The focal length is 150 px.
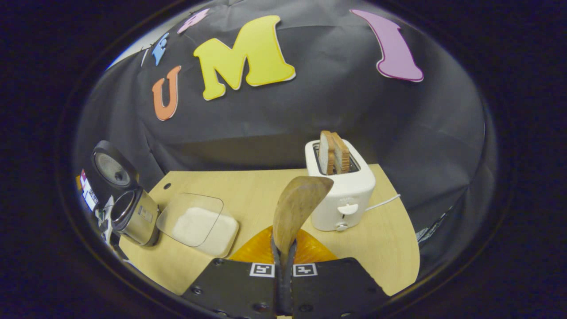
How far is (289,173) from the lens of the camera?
539mm

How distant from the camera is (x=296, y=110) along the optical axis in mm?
371

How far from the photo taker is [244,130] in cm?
45.9

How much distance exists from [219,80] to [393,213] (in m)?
0.68

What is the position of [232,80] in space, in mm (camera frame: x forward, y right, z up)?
(345, -147, 318)

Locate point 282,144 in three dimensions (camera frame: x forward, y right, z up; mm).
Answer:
(472, 6, 105)

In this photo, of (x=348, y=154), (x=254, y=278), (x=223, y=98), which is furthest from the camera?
(x=223, y=98)

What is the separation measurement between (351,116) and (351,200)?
0.27 meters

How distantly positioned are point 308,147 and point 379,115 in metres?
0.24

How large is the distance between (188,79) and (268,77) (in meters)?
0.35

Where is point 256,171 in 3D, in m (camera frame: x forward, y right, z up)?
(0.583, -0.100, 0.005)

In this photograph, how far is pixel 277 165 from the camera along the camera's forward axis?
550 millimetres

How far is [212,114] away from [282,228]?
0.51 m

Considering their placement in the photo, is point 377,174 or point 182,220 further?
point 377,174

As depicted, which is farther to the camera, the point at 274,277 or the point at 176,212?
the point at 176,212

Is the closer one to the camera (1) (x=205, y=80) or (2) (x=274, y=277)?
(2) (x=274, y=277)

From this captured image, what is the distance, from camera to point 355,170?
0.25m

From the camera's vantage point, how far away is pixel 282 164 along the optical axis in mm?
542

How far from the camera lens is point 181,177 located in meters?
0.65

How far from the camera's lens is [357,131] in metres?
0.38

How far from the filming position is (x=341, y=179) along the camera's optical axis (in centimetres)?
23.4

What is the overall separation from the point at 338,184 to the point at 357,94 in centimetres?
28.0

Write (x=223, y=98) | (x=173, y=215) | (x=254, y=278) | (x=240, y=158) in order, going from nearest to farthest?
(x=254, y=278)
(x=173, y=215)
(x=223, y=98)
(x=240, y=158)
